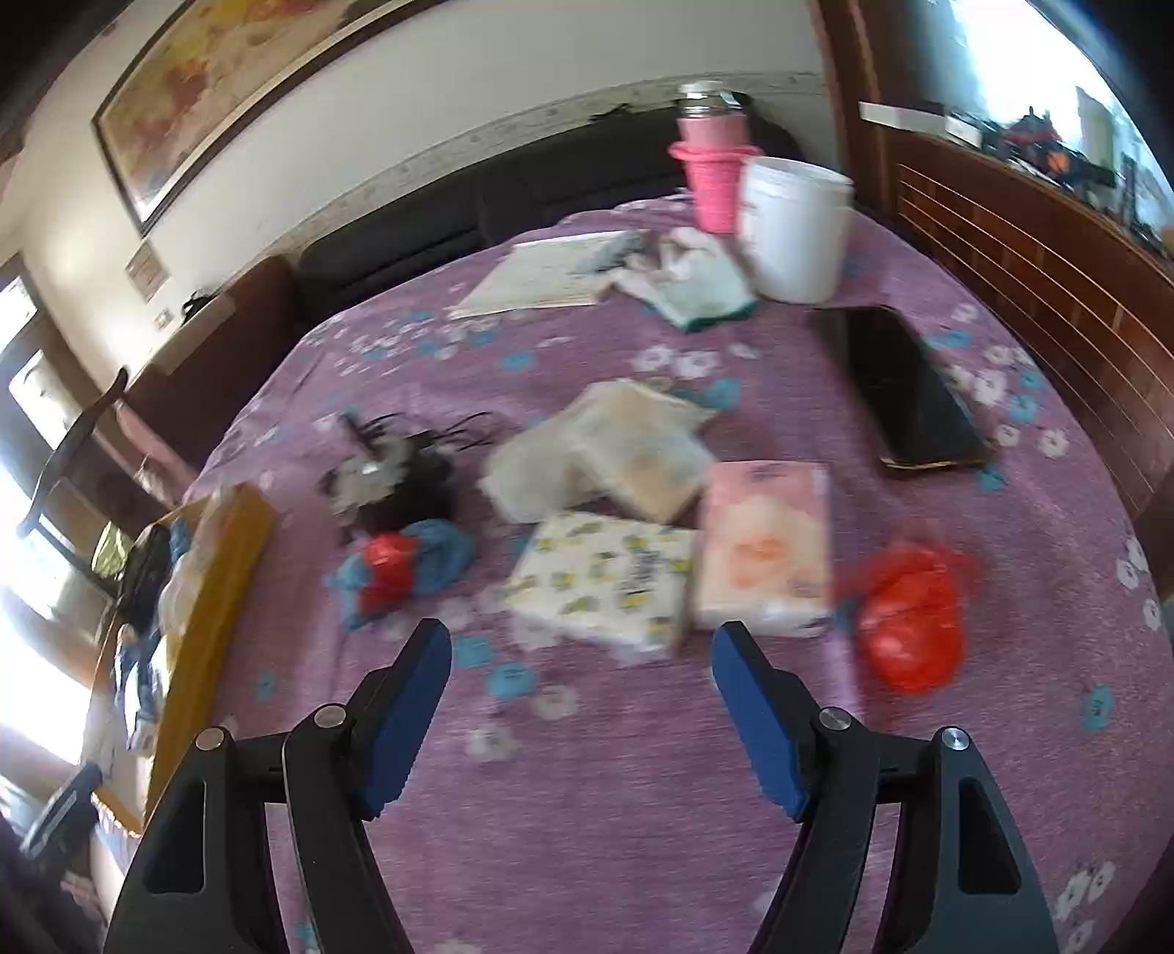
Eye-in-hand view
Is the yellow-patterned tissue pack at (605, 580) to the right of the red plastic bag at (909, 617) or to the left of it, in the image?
Left
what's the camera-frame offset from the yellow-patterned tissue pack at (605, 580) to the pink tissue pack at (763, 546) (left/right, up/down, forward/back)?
Right 6.2 centimetres, up 1.4 centimetres, back 1.3 centimetres
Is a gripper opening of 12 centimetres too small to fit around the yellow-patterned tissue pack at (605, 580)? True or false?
False
